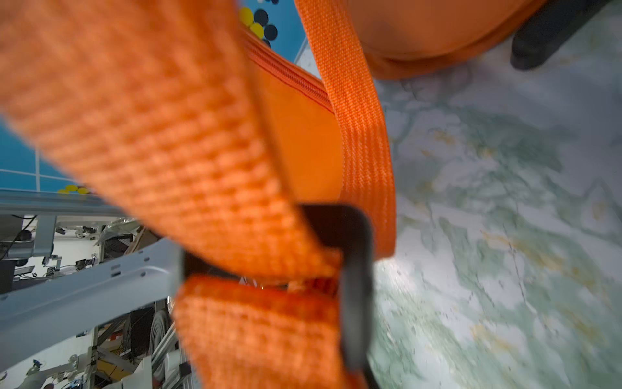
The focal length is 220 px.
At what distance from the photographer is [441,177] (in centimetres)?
23.3

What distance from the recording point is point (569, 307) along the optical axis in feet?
0.546

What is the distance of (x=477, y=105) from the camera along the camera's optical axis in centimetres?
21.9

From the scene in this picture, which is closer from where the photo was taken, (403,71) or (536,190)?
(536,190)

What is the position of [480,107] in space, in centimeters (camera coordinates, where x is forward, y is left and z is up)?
(21.7, -15.7, 7.7)

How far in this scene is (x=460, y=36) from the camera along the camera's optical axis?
8.00 inches

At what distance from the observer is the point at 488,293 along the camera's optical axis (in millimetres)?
198

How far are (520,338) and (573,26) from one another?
0.243 metres

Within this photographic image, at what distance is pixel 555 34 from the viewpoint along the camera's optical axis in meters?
0.175

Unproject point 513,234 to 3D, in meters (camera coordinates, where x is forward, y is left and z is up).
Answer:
(0.192, -0.168, -0.037)

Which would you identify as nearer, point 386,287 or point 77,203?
point 386,287

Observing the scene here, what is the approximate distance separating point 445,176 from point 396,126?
82 mm

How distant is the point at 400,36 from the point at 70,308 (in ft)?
1.489

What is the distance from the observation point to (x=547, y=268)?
0.579 ft

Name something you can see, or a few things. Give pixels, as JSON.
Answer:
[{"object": "buckle", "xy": [356, 256]}]

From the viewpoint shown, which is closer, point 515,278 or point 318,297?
point 318,297

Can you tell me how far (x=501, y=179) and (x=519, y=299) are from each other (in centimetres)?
9.8

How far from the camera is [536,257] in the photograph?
0.181 m
